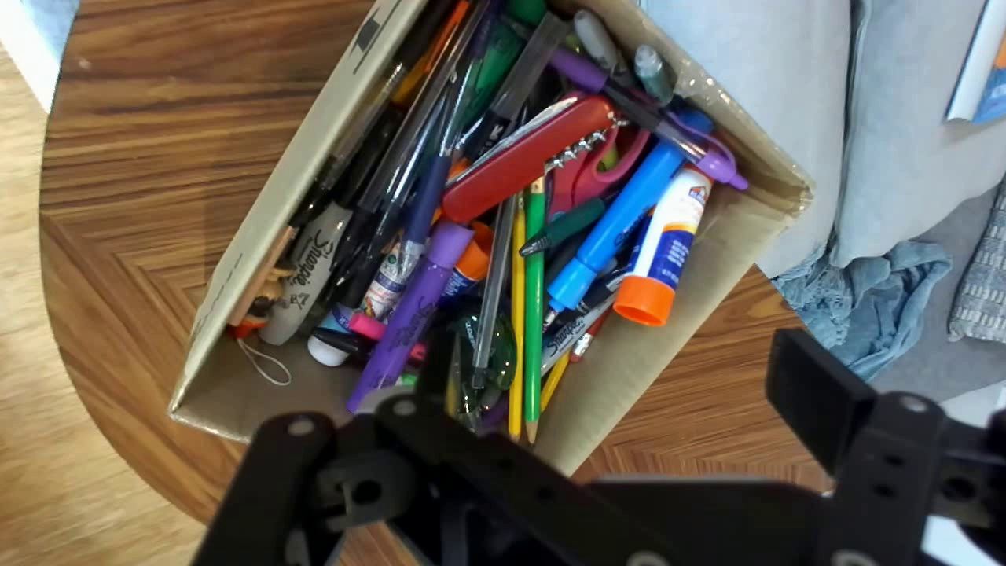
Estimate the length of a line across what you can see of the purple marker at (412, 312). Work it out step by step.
Real size ≈ 9.5 cm
Edge pixels: (372, 390), (459, 224)
Size in the image = sqrt((459 - 372)^2 + (390 - 224)^2) = 187 px
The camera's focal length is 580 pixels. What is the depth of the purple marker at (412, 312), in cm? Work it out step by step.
Depth = focal length * real size / size in the image = 580 * 9.5 / 187 = 29.5 cm
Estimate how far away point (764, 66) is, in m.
0.74
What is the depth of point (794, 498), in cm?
9.2
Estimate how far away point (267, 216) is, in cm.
22.3
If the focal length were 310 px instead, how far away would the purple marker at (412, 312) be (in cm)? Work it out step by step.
Depth = focal length * real size / size in the image = 310 * 9.5 / 187 = 15.7 cm
